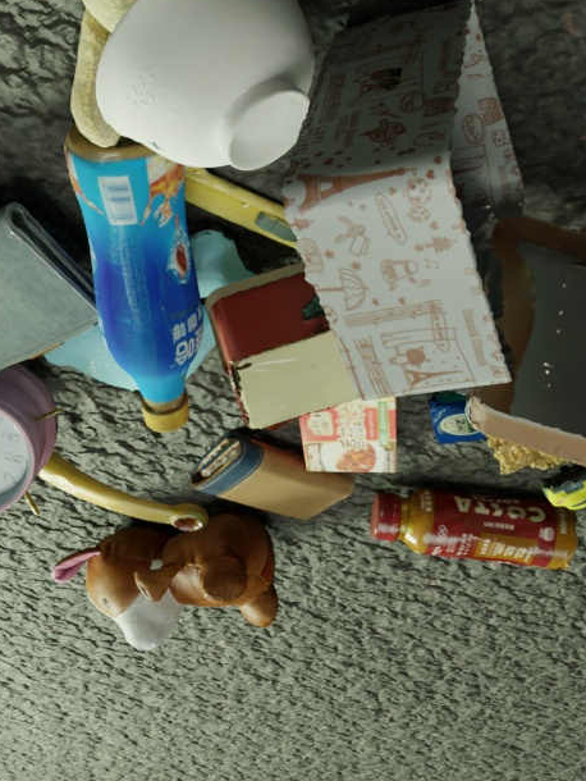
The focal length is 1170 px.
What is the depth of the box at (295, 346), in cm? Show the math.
Edges: (256, 276), (306, 414)
Physical size ≈ 9.2 cm
Apparent size = √((306 − 256)² + (414 − 276)²) = 147 px
Depth = focal length × physical size ÷ apparent size = 1170 × 9.2 ÷ 147 = 73.2 cm
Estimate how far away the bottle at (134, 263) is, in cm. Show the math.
Edges: (118, 146), (175, 431)
Physical size ≈ 17.6 cm
Apparent size = √((175 − 118)² + (431 − 146)²) = 291 px
Depth = focal length × physical size ÷ apparent size = 1170 × 17.6 ÷ 291 = 70.8 cm
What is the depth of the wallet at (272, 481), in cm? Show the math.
Edges: (204, 455), (337, 503)
Physical size ≈ 12.0 cm
Apparent size = √((337 − 204)² + (503 − 455)²) = 141 px
Depth = focal length × physical size ÷ apparent size = 1170 × 12.0 ÷ 141 = 99.6 cm
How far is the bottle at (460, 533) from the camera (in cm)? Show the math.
Edges: (370, 515), (578, 538)
Physical size ≈ 18.1 cm
Apparent size = √((578 − 370)² + (538 − 515)²) = 209 px
Depth = focal length × physical size ÷ apparent size = 1170 × 18.1 ÷ 209 = 101.3 cm
